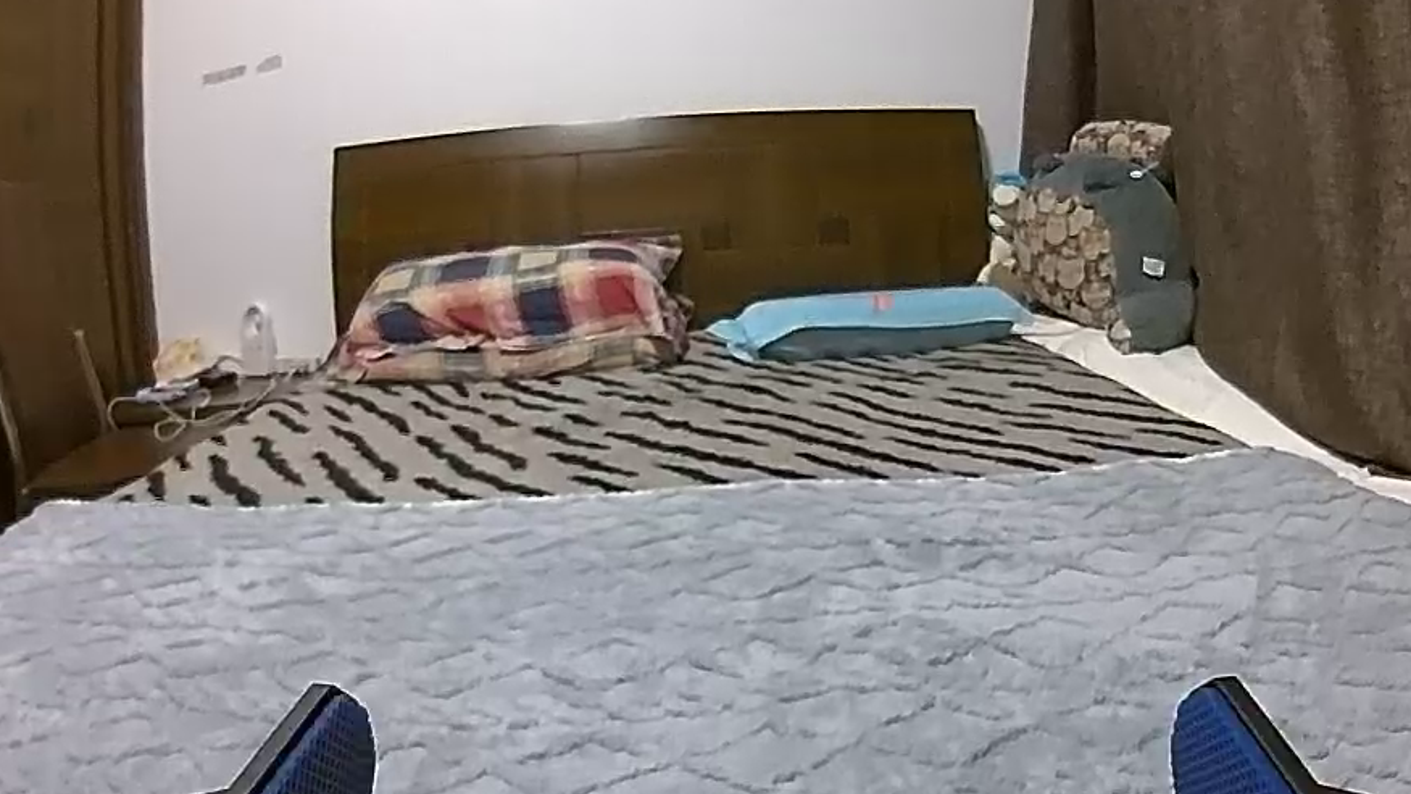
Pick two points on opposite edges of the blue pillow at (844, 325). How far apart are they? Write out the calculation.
Physical span ≈ 61.2 cm
Edges: (712, 334), (1025, 313)
Apparent span = √((1025 - 712)² + (334 - 313)²) = 314 px
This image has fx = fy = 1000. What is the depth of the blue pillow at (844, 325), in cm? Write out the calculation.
Depth = focal length · physical span / apparent span = 1000 · 61.2 / 314 = 194.9 cm
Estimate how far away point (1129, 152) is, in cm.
186.8
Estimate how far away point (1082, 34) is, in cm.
210.7
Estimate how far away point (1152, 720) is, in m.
0.512
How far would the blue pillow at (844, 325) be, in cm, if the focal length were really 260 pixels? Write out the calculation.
Depth = focal length · physical span / apparent span = 260 · 61.2 / 314 = 50.7 cm
